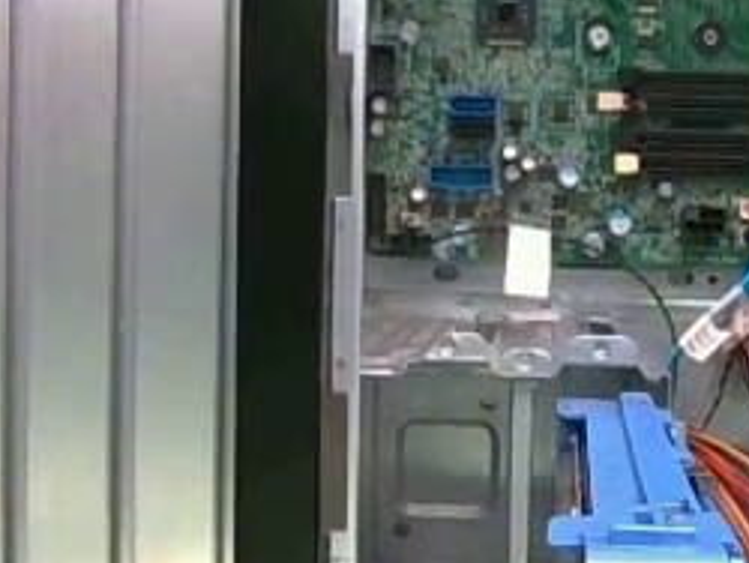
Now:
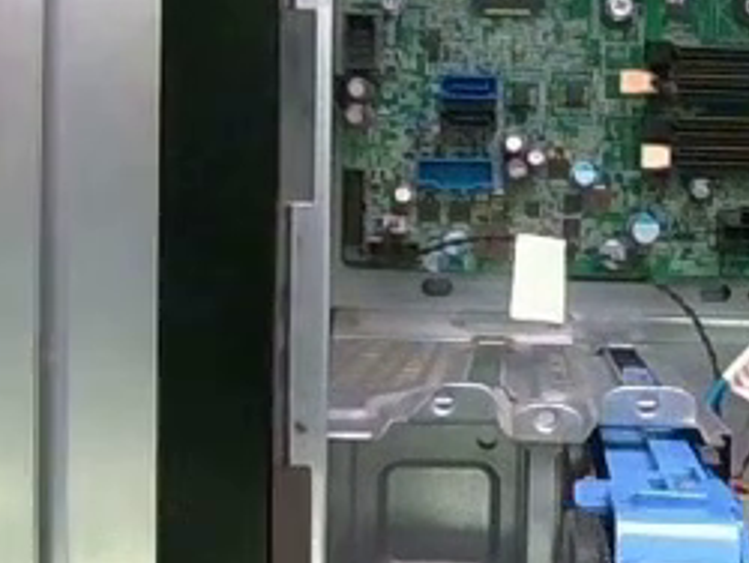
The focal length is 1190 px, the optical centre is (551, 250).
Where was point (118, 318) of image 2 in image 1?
[178, 299]
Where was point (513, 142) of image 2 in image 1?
[510, 151]
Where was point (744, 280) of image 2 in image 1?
[704, 266]
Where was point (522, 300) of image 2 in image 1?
[514, 279]
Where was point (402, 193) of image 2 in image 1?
[417, 193]
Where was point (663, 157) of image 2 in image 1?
[633, 163]
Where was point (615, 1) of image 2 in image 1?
[595, 33]
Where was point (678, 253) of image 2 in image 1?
[648, 243]
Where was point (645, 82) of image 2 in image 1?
[619, 101]
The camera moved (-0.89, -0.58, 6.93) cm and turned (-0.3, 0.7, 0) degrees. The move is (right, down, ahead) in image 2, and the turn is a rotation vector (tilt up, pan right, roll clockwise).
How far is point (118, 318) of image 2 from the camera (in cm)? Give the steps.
Same point in image 1: (178, 299)
Lens distortion: small
Corrected for the turn = (178, 299) rotated by (0.3, -0.7, 0) degrees = (162, 293)
Disparity in x = 162 - 118 = 44 px
Pixels from centre = 162 - 551 = -389 px
Depth = (focal length * move right - pixels from centre * move ahead) / disparity = (1190 * (-0.89) - (-389) * 6.93) / 44 = (-1059.1 - (-2695.77)) / 44 = 1636.67 / 44 = 37.2 cm
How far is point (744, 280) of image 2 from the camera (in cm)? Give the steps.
Same point in image 1: (704, 266)
Lens distortion: small
Corrected for the turn = (704, 266) rotated by (0.3, -0.7, 0) degrees = (689, 260)
Disparity in x = 689 - 744 = -55 px
Pixels from centre = 689 - 551 = 138 px
Depth = (focal length * move right - pixels from centre * move ahead) / disparity = (1190 * (-0.89) - 138 * 6.93) / (-55) = (-1059.1 - 956.34) / (-55) = -2015.44 / (-55) = 36.6 cm
